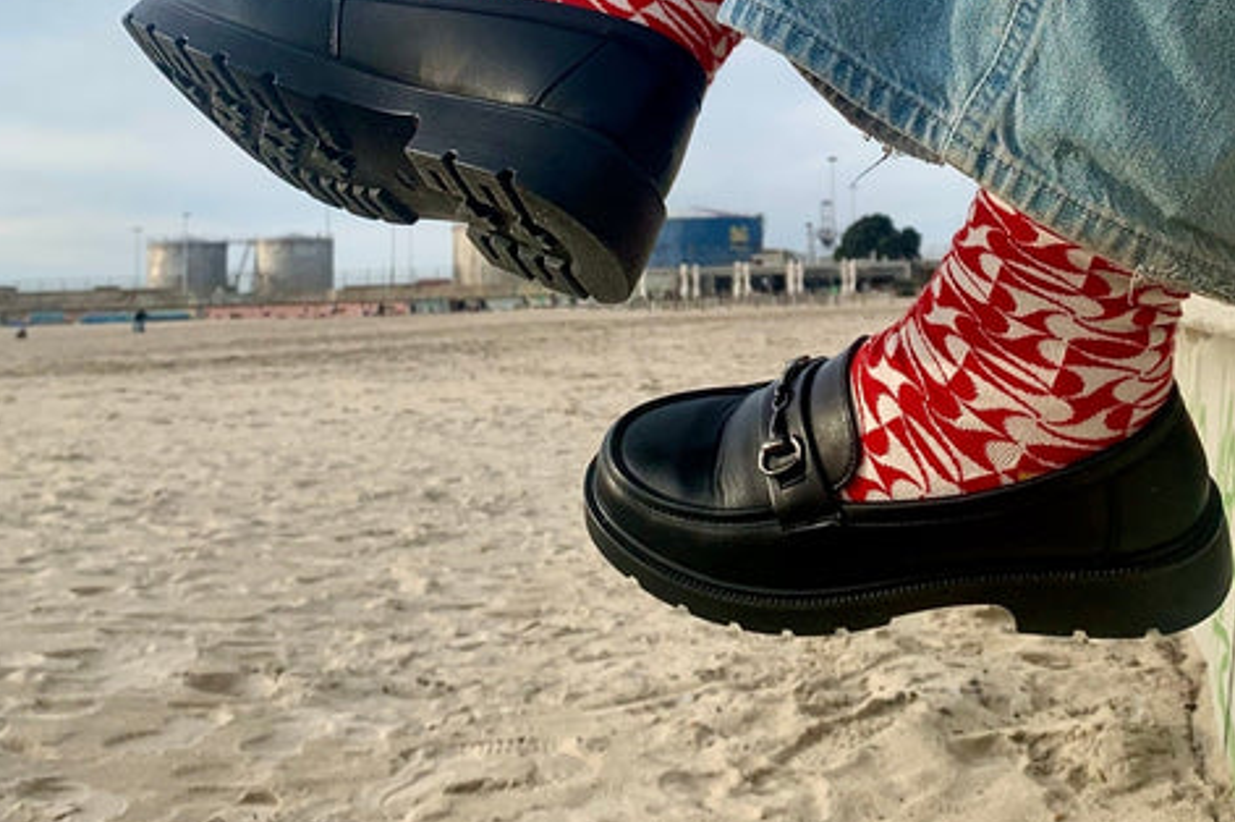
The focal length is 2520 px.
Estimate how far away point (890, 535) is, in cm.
103.8
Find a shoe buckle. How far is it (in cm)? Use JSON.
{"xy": [778, 433], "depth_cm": 106.6}
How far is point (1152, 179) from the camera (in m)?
0.840
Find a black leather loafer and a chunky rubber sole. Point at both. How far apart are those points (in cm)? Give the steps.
Black leather loafer: at (893, 558), depth ≈ 104.0 cm
Chunky rubber sole: at (1013, 590), depth ≈ 104.7 cm
Gap in the image plane ≈ 5.2 cm
Depth gap = 104.7 − 104.0 = 0.7 cm
Straight-line distance = √(gap in the image plane² + depth gap²) = √(5.2² + 0.7²) = 5.2 cm
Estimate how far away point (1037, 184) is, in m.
0.848
